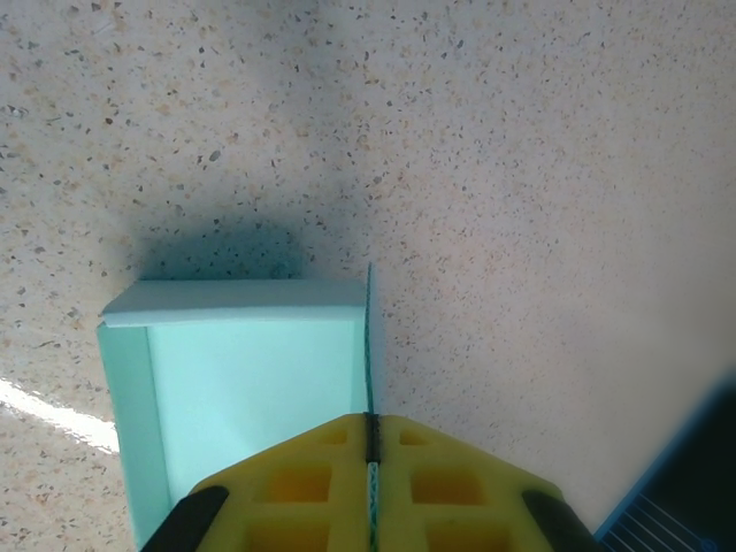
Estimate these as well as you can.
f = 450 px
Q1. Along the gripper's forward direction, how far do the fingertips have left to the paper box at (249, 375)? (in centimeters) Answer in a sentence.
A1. In the gripper's forward direction, the gap from the tips to the paper box at (249, 375) measures 10.8 centimetres.

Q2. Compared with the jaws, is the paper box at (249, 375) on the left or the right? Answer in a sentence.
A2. With the gripper as reference, the paper box at (249, 375) sits to the left.

